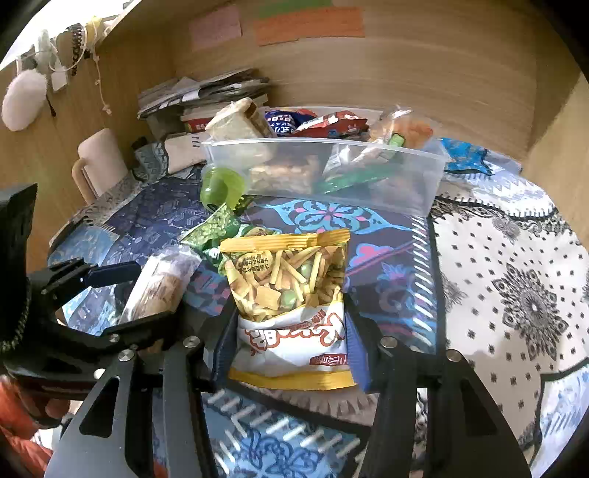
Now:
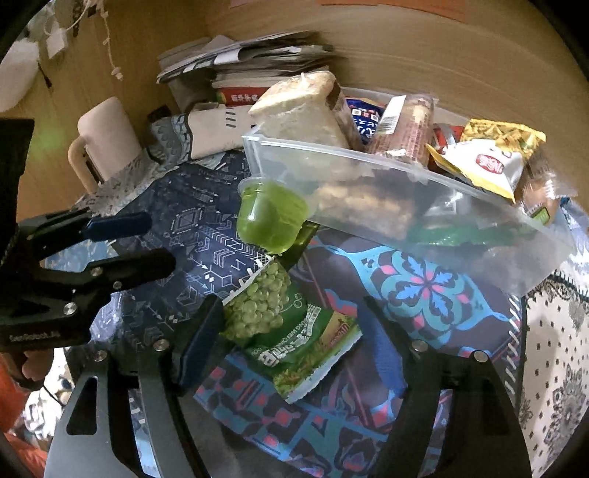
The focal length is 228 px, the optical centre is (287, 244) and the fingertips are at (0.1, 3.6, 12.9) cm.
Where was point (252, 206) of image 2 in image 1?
[209, 182]
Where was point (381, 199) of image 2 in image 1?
[290, 167]
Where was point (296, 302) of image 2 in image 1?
[234, 222]
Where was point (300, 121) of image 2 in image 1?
[233, 127]
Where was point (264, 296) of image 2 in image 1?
[216, 220]
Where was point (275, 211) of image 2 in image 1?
[223, 184]
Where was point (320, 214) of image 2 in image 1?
[255, 188]
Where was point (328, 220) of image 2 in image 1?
[260, 190]
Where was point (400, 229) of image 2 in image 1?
[306, 185]
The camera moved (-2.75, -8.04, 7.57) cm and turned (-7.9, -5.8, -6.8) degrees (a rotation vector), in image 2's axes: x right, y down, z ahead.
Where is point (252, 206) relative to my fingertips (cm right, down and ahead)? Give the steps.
Match in image 1: (209, 182)
Lens distortion: too large to triangulate
Estimated depth ≈ 14.3 cm
Right of the camera = (x − centre x) × depth / focal length = (252 − 287) × 14.3 / 228 = -2.2 cm
Down from the camera = (y − centre y) × depth / focal length = (206 − 244) × 14.3 / 228 = -2.4 cm
Offset = (right, down, depth) − fingertips = (-2.2, -2.4, 14.3) − (0.1, 3.6, 12.9) = (-2.3, -6.0, 1.4) cm
Is that point where the fingertips would close? no
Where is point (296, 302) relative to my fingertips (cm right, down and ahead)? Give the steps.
Match in image 1: (234, 222)
Lens distortion: small
Corrected for the turn = (234, 222) rotated by (7.9, 5.8, 6.8) degrees = (262, 186)
Shift in y = 186 − 302 = -116 px
Pixels from centre = 186 − 244 = -58 px
Depth = (focal length × move down − pixels from centre × move ahead) / shift = (228 × (-8.04) − (-58) × 7.57) / (-116) = (-1833.12 − (-439.06)) / (-116) = -1394.06 / (-116) = 12.0 cm
Right of the camera = (x − centre x) × depth / focal length = (296 − 287) × 12.0 / 228 = 0.5 cm
Down from the camera = (y − centre y) × depth / focal length = (302 − 244) × 12.0 / 228 = 3.1 cm
Offset = (right, down, depth) − fingertips = (0.5, 3.1, 12.0) − (0.1, 3.6, 12.9) = (0.4, -0.5, -0.9) cm
Is that point where the fingertips would close? yes
